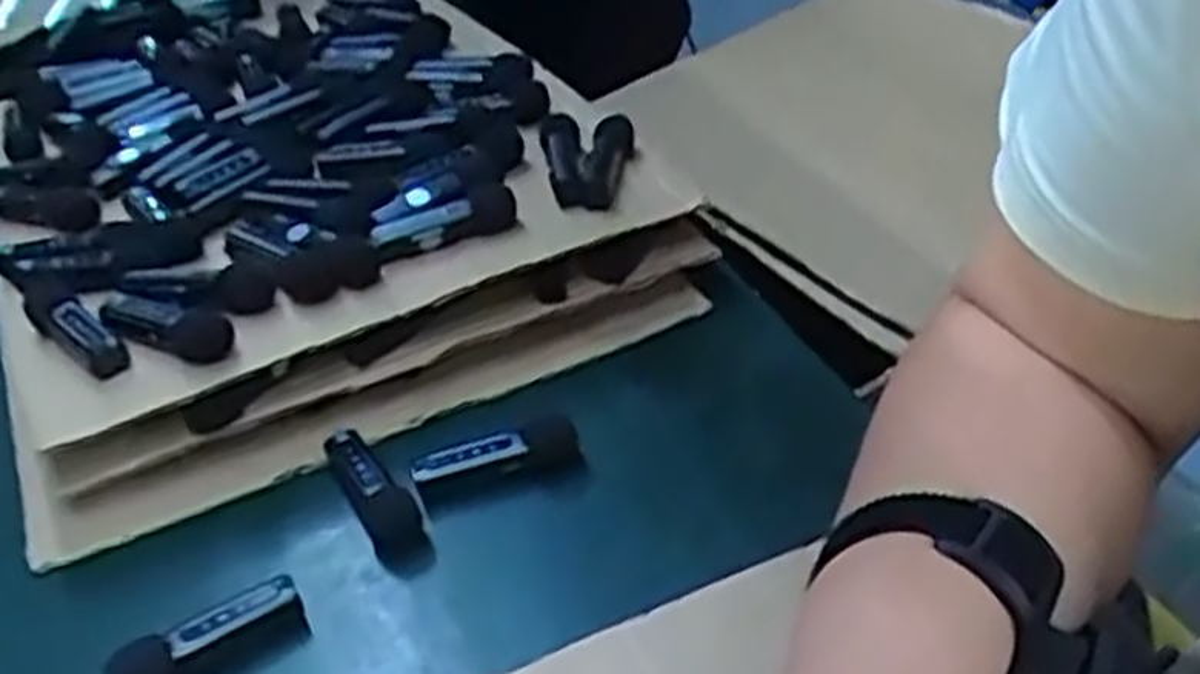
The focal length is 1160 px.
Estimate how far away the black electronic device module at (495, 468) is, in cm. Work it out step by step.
Endpoints: (414, 486), (578, 435)
Real span: about 6.7 cm
Apparent span = sqrt((578 - 414)^2 + (486 - 435)^2) = 172 px
Distance from the camera = focal length * real span / apparent span = 1160 * 6.7 / 172 = 45.2 cm
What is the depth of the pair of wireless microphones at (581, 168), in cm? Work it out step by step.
Endpoints: (565, 113), (565, 209)
Real span: about 4.4 cm
Apparent span = 209 - 113 = 96 px
Distance from the camera = focal length * real span / apparent span = 1160 * 4.4 / 96 = 53.2 cm
